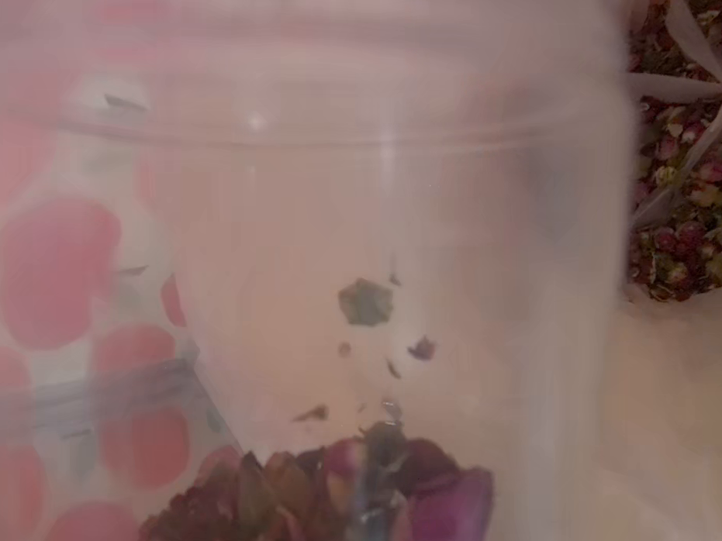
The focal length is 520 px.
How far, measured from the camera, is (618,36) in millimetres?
306

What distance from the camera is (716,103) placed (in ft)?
0.91

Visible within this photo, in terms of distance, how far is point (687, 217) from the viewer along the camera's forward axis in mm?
290

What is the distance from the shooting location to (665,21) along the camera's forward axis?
0.945 ft

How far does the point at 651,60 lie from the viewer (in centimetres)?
29.3

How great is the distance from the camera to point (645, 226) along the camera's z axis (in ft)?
1.00
